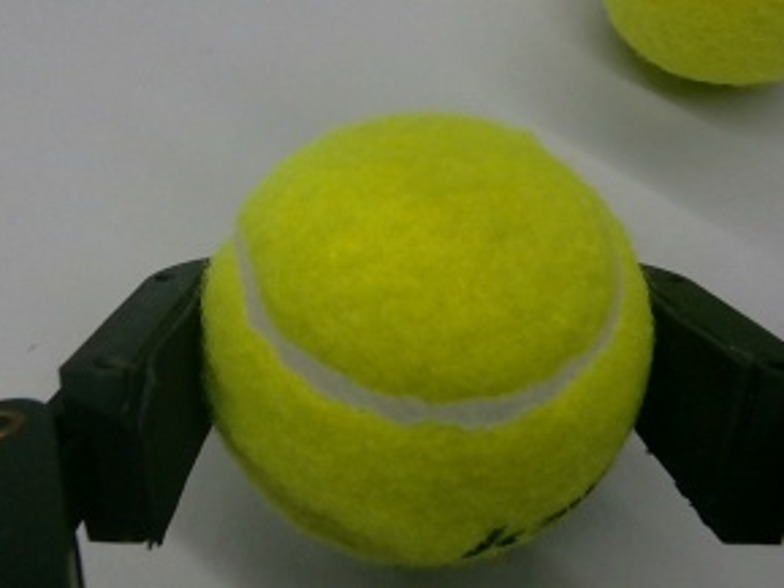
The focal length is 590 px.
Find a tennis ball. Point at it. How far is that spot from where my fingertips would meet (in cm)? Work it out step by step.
Where the fingertips would meet: at (409, 296), depth ≈ 11.2 cm
Tennis ball: at (429, 315), depth ≈ 6.6 cm
Forward = object depth − fingertip depth = 6.6 − 11.2 = -4.6 cm
Right of the fingertips ≈ -0.1 cm
Down from the fingertips ≈ -0.1 cm
Distance = √(forward² + right² + down²) = √((-4.6)² + (-0.1)² + (-0.1)²) = 4.6 cm
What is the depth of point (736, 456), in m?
0.070
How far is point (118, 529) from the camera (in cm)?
6.8
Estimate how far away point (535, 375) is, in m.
0.066
